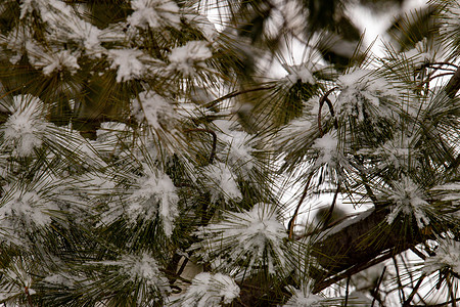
<question>I need the width of the brown branch at (363, 246).
Options: 7.1 cm | 24.0 cm | 13.1 cm</question>
<answer>7.1 cm</answer>
<question>Set the gripper width for the twig at (351, 271): how wide is it?
Options: 1.0 cm | 2.0 cm</question>
<answer>1.0 cm</answer>
<question>What's the camera depth reading for the twig at (351, 271)?
Options: 70.4 cm | 110.3 cm | 44.9 cm | 28.6 cm</question>
<answer>110.3 cm</answer>
<question>Guess how far the brown branch at (363, 246) is from the lens.
Options: 215.7 cm | 109.1 cm | 27.9 cm | 55.2 cm</question>
<answer>109.1 cm</answer>
<question>Work out how far the twig at (351, 271) is from the brown branch at (363, 246).
Options: 19.9 cm | 4.7 cm | 40.6 cm | 9.7 cm</question>
<answer>4.7 cm</answer>
